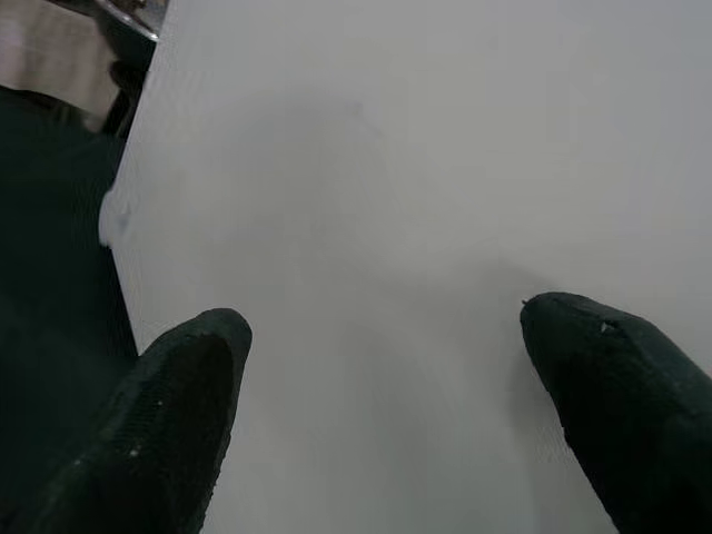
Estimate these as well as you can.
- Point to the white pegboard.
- I don't see the white pegboard anywhere in the frame.
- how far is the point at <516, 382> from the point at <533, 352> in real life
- About 1.4 centimeters, straight-line.
